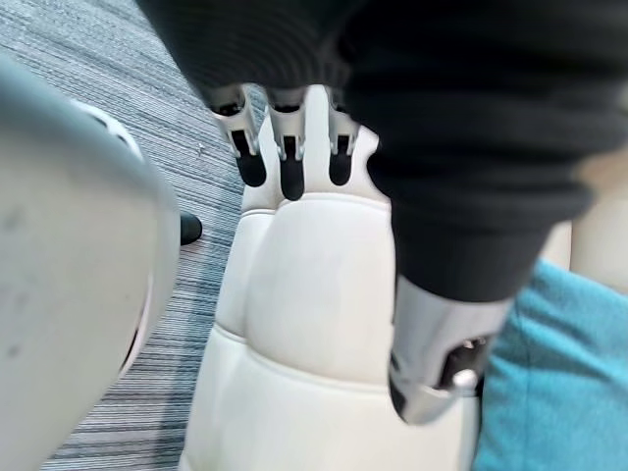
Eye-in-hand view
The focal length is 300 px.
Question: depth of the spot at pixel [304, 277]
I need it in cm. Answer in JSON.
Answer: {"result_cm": 32.1}

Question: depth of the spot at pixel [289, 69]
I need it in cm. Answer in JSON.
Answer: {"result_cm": 7.1}

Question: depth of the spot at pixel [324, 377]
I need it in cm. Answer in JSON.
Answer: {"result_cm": 28.9}

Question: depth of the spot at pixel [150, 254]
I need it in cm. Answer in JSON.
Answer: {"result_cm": 16.6}

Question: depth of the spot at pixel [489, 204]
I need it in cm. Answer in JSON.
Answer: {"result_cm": 5.5}

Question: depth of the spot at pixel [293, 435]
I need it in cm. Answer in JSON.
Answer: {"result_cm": 28.5}

